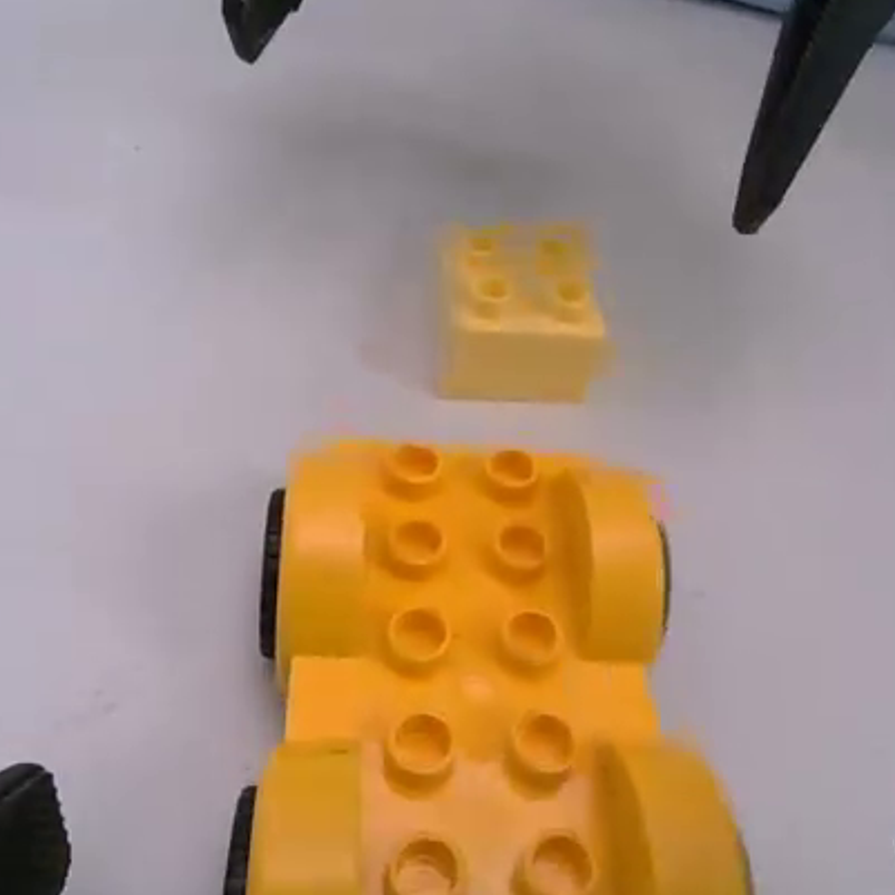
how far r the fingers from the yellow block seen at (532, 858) 12 millimeters
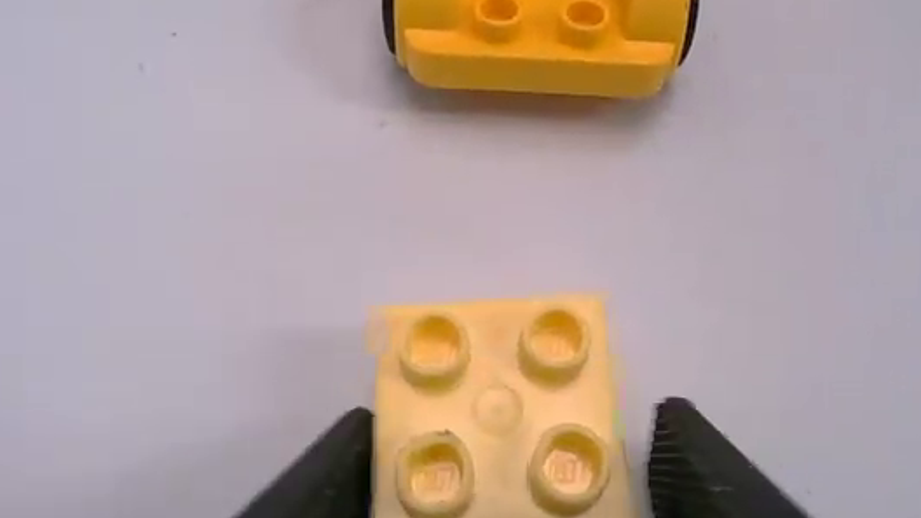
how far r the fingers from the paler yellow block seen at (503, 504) 14 millimeters
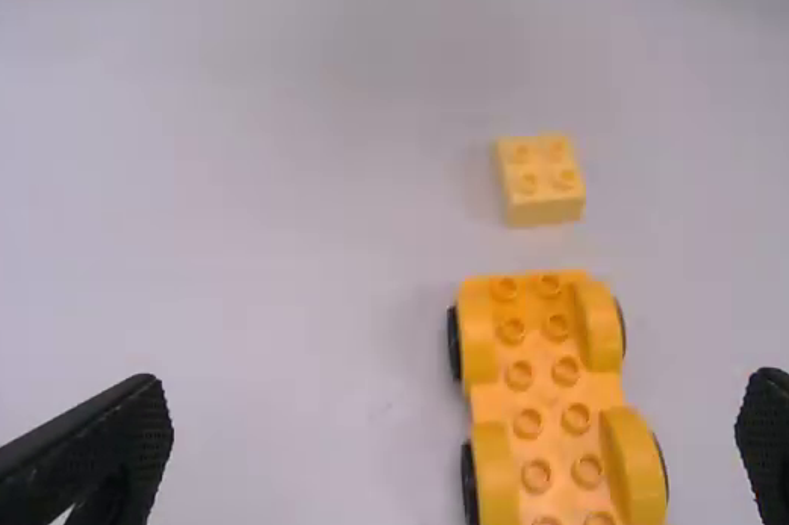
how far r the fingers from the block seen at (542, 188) 164 millimeters
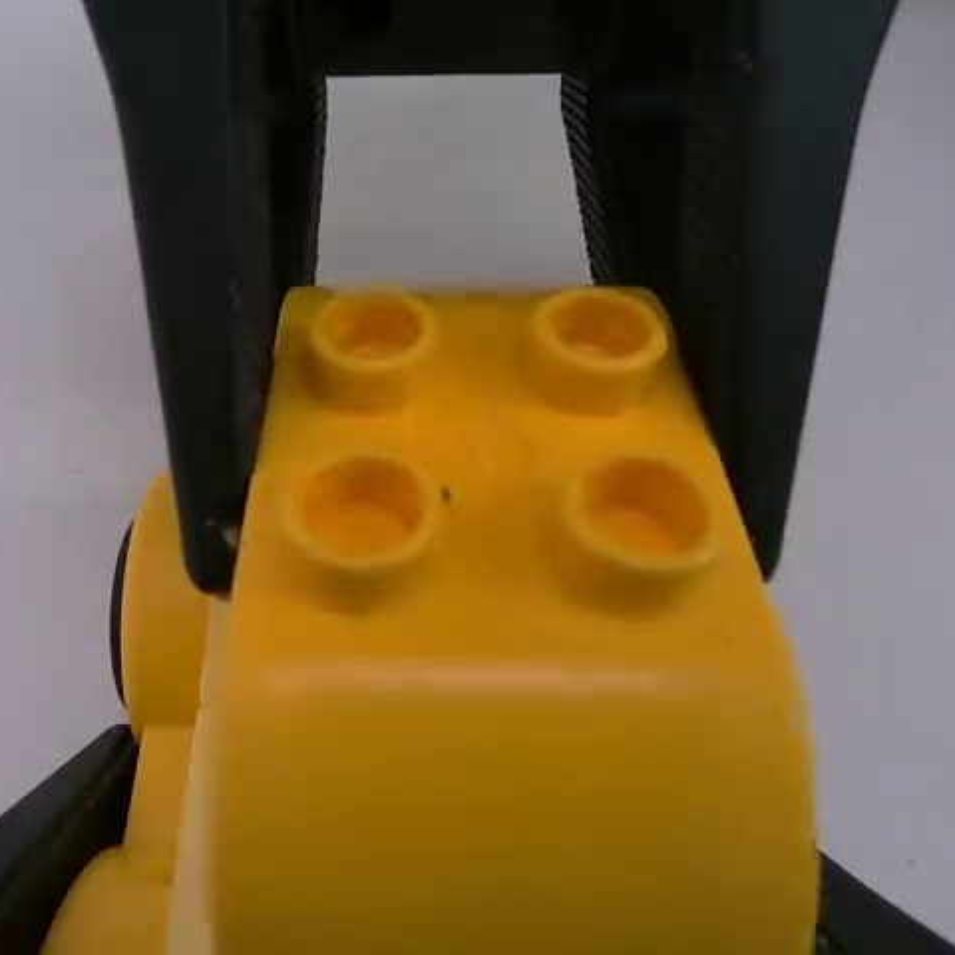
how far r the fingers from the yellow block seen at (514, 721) 59 millimeters
